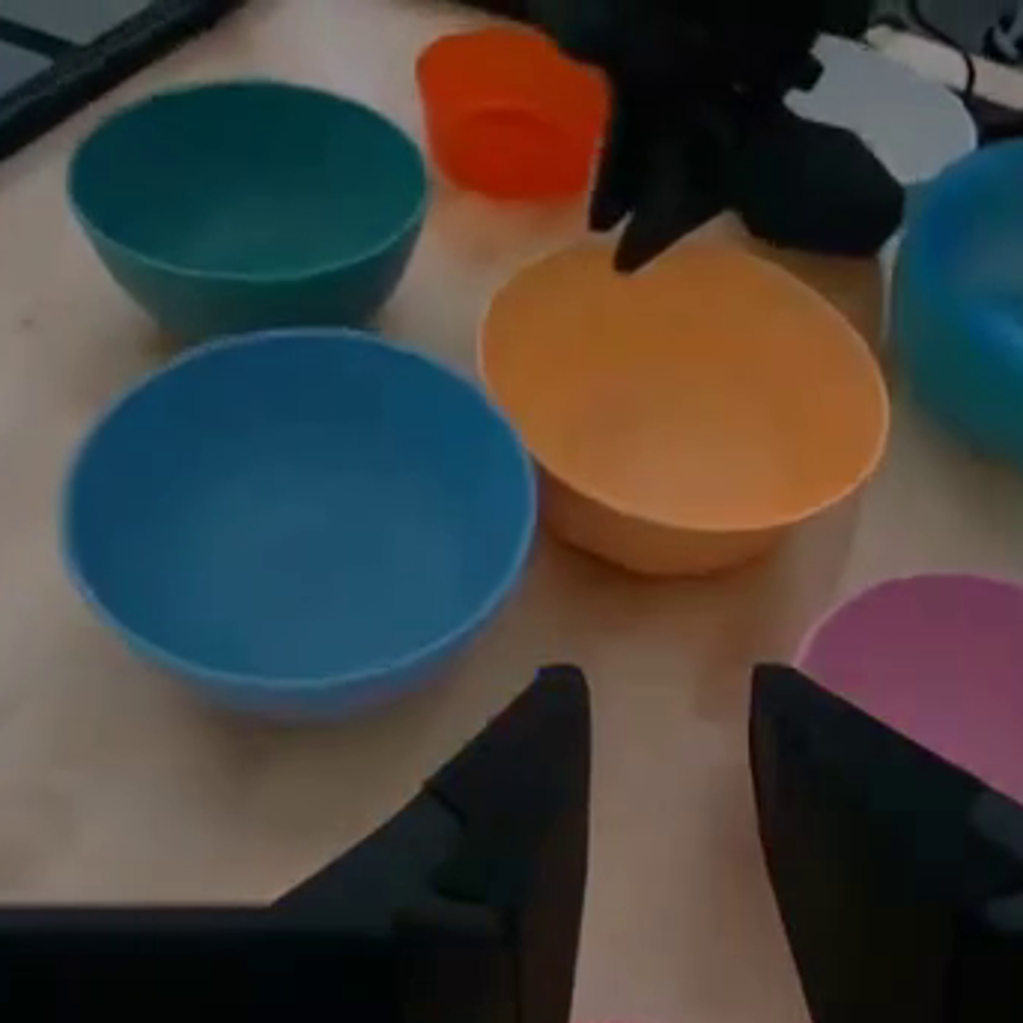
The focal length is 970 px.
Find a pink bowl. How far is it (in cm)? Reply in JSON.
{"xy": [970, 657], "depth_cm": 35.0}
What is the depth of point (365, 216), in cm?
46.7
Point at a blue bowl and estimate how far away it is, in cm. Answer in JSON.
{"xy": [299, 490], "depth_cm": 37.2}
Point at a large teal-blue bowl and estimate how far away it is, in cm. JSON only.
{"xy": [246, 180], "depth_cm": 47.0}
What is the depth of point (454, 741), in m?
0.353
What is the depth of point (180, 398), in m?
0.337
